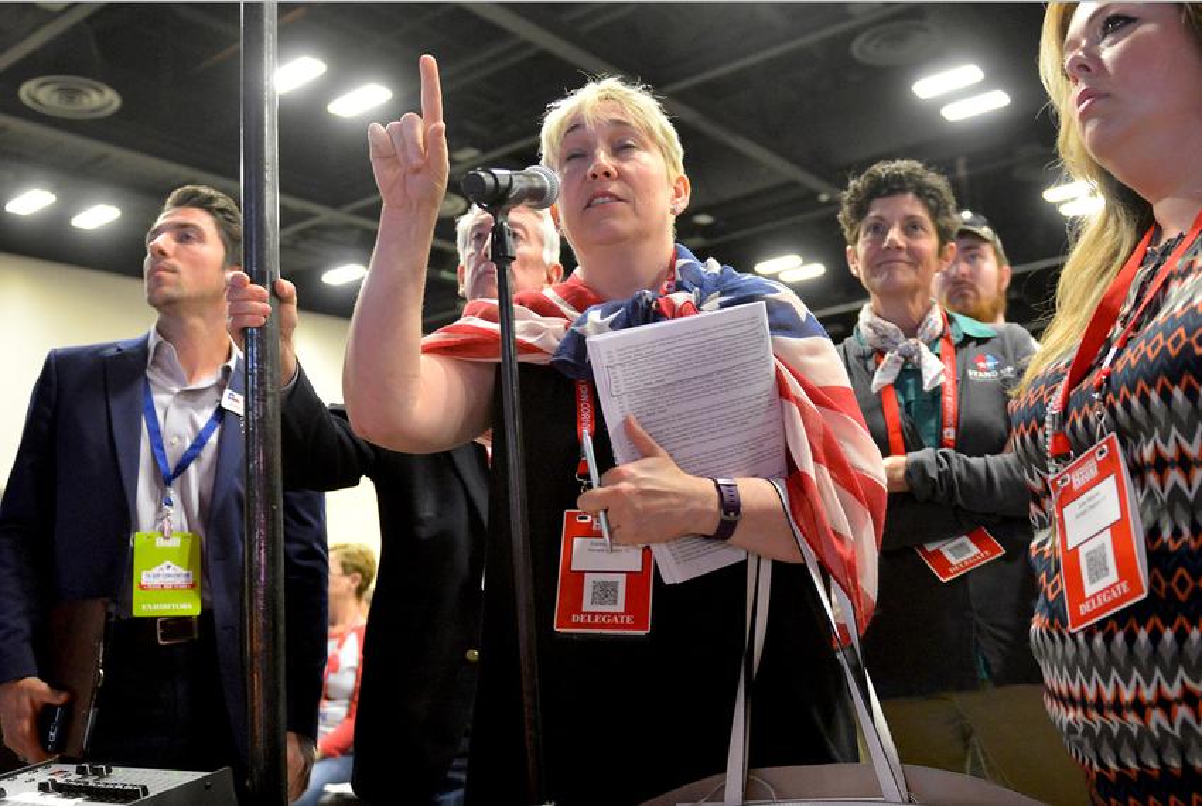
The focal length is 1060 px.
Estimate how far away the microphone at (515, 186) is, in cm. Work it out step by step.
Edges: (462, 191), (558, 187)
Actual size parallel to the image plane: about 10.9 cm
Apparent size = sqrt((558 - 462)^2 + (191 - 187)^2) = 96 px
Distance from the camera = focal length * actual size / apparent size = 1060 * 10.9 / 96 = 120.4 cm
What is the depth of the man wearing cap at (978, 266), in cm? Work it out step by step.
Edges: (973, 211), (973, 319)
Actual size parallel to the image plane: about 32.4 cm
Apparent size = 319 - 211 = 108 px
Distance from the camera = focal length * actual size / apparent size = 1060 * 32.4 / 108 = 318.0 cm
